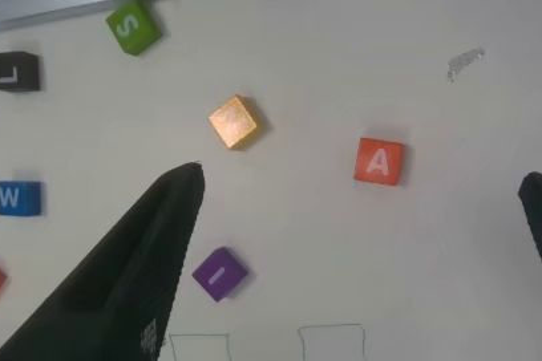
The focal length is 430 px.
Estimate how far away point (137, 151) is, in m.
0.349
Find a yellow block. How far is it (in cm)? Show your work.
Pixel: (231, 118)
Endpoints: (223, 105), (247, 139)
Apparent size = sqrt((247 - 223)^2 + (139 - 105)^2) = 42 px
True size ≈ 3.0 cm
Depth = focal length * true size / apparent size = 430 * 3.0 / 42 = 30.7 cm
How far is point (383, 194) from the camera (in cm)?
31.5
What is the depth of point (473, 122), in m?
0.301
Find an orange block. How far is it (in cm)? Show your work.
Pixel: (379, 151)
Endpoints: (358, 158), (401, 165)
Apparent size = sqrt((401 - 358)^2 + (165 - 158)^2) = 44 px
True size ≈ 3.0 cm
Depth = focal length * true size / apparent size = 430 * 3.0 / 44 = 29.3 cm
